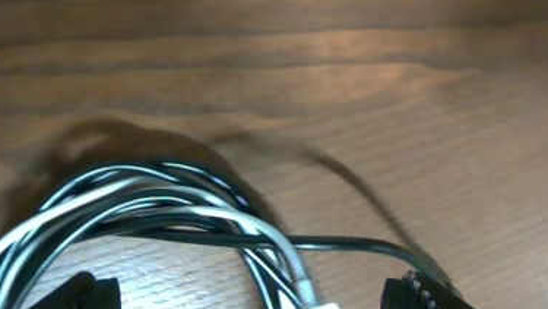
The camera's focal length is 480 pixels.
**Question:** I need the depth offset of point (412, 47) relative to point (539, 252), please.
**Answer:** Approx. -3.7 centimeters

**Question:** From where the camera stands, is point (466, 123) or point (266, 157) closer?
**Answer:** Point (266, 157)

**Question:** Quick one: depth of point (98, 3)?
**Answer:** Approx. 16.6 centimeters

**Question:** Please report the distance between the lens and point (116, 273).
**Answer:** Approx. 17.5 centimeters

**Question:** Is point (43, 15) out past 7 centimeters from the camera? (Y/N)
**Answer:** Y

